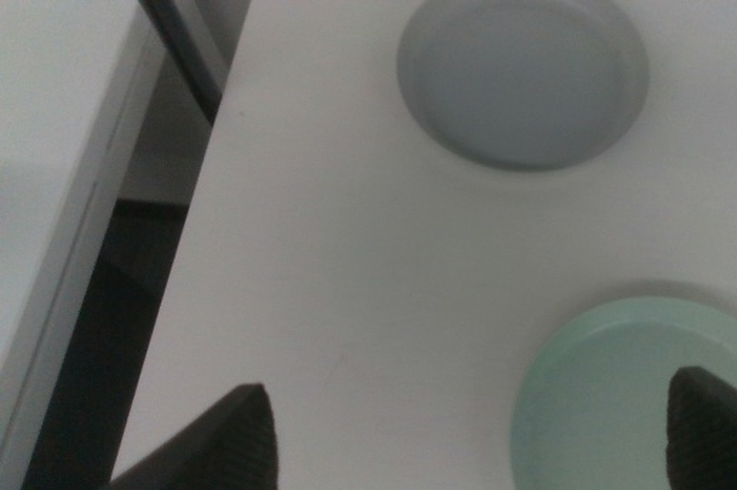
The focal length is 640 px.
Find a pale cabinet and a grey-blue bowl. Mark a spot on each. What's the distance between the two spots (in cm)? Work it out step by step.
Pale cabinet: pixel (57, 158), depth ≈ 46.1 cm
Grey-blue bowl: pixel (523, 74), depth ≈ 50.5 cm
Gap in the image plane ≈ 34.4 cm
Depth gap = 50.5 - 46.1 = 4.4 cm
Total distance = √(gap in the image plane² + depth gap²) = √(34.4² + 4.4²) = 34.7 cm
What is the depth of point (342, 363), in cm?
41.0
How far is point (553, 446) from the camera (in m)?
0.387
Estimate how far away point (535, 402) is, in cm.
39.7
